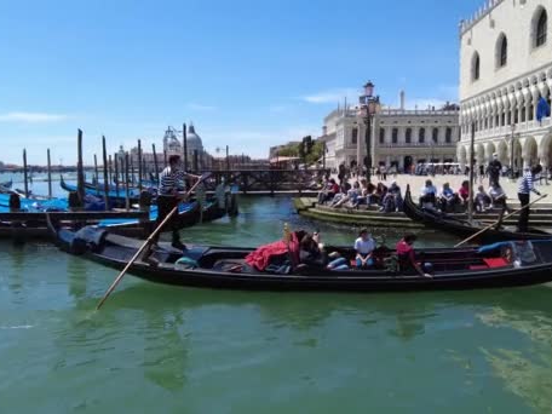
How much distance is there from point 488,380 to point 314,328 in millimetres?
1782

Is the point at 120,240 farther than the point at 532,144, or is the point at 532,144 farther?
the point at 532,144

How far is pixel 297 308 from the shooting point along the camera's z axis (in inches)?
239

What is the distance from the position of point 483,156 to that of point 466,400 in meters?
31.9

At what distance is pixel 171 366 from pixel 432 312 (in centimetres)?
290

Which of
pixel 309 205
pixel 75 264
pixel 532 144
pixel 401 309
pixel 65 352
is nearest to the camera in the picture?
pixel 65 352

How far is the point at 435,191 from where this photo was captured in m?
12.8

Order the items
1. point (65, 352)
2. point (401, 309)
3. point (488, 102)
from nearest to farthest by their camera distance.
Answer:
point (65, 352), point (401, 309), point (488, 102)

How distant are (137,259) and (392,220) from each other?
8050 mm

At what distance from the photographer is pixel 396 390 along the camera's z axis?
13.3 feet

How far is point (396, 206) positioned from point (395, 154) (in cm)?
3717

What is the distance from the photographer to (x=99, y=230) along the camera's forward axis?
7058 mm

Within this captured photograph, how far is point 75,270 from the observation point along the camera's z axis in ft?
27.2

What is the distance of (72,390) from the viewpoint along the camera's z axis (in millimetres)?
4096

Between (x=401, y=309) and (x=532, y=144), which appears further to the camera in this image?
(x=532, y=144)

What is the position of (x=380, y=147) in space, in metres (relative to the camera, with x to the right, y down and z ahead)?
(9.48, -5.42, 49.56)

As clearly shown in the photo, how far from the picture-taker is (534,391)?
399 centimetres

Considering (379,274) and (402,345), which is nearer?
(402,345)

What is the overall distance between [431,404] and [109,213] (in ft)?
29.4

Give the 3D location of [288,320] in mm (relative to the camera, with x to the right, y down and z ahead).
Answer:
(133, 1180, 5714)

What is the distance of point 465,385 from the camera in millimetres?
4104

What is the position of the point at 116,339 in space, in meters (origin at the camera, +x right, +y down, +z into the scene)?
(-1.50, 1.25, 5.17)

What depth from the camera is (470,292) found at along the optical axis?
6.50 meters
